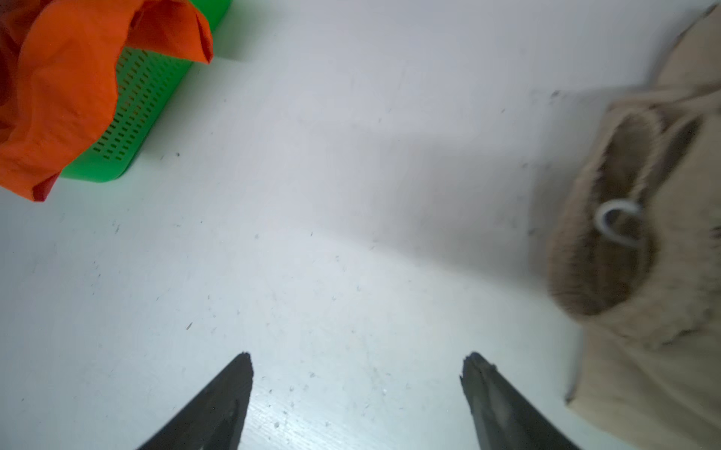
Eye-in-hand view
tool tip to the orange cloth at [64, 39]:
340 millimeters
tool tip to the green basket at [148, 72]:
376 millimeters
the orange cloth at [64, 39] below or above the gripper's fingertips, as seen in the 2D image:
above
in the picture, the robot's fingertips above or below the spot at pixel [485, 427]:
above
